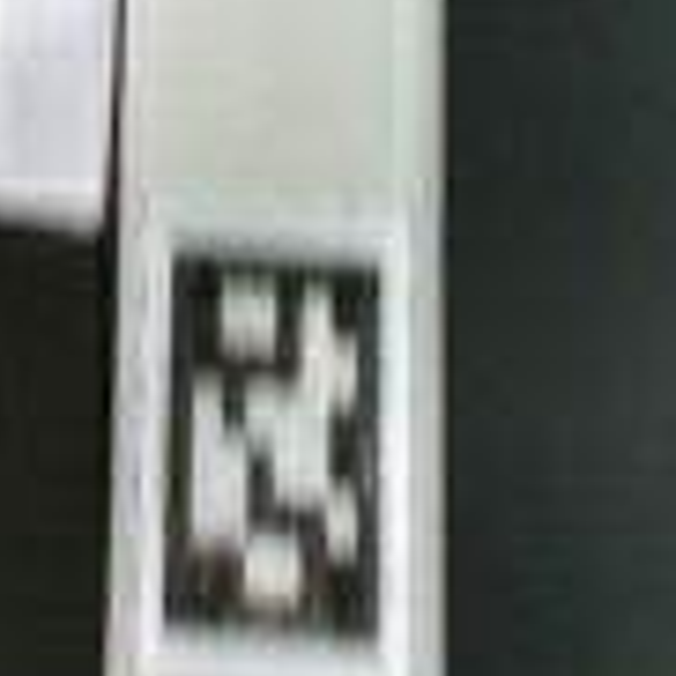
depth order pixel (78, 390) vs pixel (382, 397) - farther = pixel (78, 390)
shallower of pixel (11, 404) and pixel (315, 627) = pixel (315, 627)
pixel (293, 464) camera depth = 11 cm
farther of pixel (234, 26) and pixel (449, 300) = pixel (449, 300)
spatial distance pixel (315, 627) to pixel (449, 300) = 4 cm
